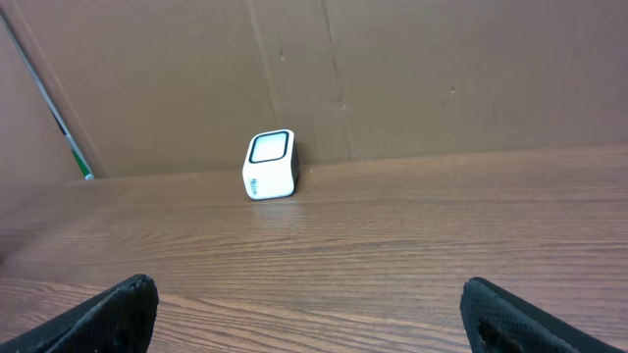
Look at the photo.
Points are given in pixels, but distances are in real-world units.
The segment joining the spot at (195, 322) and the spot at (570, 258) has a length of forty centimetres.
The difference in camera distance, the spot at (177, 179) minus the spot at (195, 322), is forty-three centimetres.
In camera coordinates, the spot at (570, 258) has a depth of thirty-two centimetres.
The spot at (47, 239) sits sixty-two centimetres from the camera.
